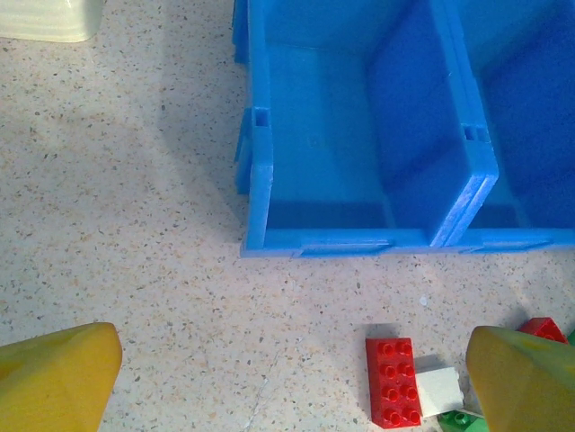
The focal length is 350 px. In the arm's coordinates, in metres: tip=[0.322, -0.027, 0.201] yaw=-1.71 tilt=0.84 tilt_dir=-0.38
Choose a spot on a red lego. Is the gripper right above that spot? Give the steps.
Red lego: at (393, 396)
Going straight down, the gripper lands at: (230, 340)
Gap right in the image ≈ 0.124 m
Gap up in the image ≈ -0.040 m
Image right, in the arm's axes = (cos(yaw), sin(yaw)) = (cos(-1.71), sin(-1.71)) = (-0.139, -0.990)
Image up, in the arm's axes = (-sin(yaw), cos(yaw)) = (0.990, -0.139)
Move = gap right × image right + gap up × image up = 0.124 × (-0.139, -0.990) + (-0.040) × (0.990, -0.139) = (-0.057, -0.117) m
New position = tip + move = (0.322, -0.027) + (-0.057, -0.117) = (0.265, -0.144) m
Distance to move = √((-0.057)² + (-0.117)²) = 0.130 m
Lined up (within 0.02 m)? 0.130 ≥ 0.02, so no
